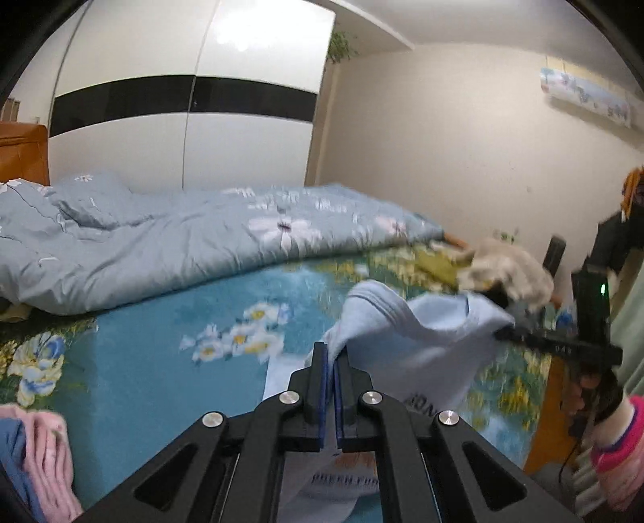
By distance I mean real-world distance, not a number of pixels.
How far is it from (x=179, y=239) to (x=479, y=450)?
56.3cm

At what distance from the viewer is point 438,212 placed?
87.63 inches

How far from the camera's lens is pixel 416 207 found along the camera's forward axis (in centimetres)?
240.0

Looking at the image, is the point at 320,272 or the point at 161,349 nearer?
the point at 161,349

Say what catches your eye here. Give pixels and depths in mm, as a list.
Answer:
- teal flowered blanket (153,342): 300 mm
- grey-blue quilt (161,241): 440 mm

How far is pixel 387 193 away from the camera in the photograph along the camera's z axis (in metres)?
2.65

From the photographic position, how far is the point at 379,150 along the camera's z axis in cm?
252.8

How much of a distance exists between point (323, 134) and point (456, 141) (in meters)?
2.04

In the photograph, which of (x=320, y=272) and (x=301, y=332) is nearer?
(x=301, y=332)

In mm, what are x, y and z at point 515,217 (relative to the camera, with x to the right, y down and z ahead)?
(1635, -565, 1596)

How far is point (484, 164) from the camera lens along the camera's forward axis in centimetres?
166.8

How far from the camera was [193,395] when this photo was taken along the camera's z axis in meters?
0.25

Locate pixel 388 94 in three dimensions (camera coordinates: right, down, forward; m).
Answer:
(0.727, -2.160, 2.145)

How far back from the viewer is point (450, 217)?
2133mm

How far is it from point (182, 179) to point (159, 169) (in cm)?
18.7

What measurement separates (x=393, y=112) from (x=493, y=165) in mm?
1278

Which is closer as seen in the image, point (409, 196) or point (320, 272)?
point (320, 272)

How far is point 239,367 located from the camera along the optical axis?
1.002 feet
